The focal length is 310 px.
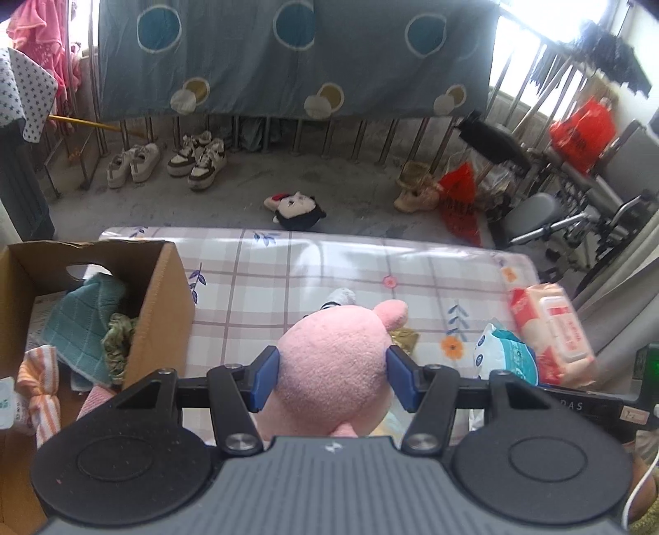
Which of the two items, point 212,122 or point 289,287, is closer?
point 289,287

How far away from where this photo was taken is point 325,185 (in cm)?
127.7

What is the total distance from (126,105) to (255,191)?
30.24 inches

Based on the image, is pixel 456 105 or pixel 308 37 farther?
pixel 456 105

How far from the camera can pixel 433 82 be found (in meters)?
1.105

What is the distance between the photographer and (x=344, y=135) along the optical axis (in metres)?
1.351

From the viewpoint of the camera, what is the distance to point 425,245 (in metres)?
0.496

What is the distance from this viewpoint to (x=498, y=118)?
1.311 metres

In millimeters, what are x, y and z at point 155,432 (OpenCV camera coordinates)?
(-43, 36, 57)

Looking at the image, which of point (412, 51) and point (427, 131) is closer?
point (412, 51)

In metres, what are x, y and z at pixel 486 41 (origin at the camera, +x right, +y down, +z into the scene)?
(0.678, -1.060, 0.936)

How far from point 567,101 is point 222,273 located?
1944mm

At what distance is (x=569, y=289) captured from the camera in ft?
3.483

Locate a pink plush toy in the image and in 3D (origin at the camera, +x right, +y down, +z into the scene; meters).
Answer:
(336, 371), at (0.001, 0.037, 0.119)

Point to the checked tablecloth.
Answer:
[313, 268]

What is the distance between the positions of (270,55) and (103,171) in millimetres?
940

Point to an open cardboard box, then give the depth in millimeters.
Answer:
(157,313), 238 millimeters

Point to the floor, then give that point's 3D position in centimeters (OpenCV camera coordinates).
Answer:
(251, 199), at (-32.7, -31.2, 114.6)

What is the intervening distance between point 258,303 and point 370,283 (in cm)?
15.5

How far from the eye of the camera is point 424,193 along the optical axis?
124.1 centimetres

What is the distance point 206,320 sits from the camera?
0.353 meters

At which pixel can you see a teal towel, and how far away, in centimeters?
[82, 321], 27.0 centimeters
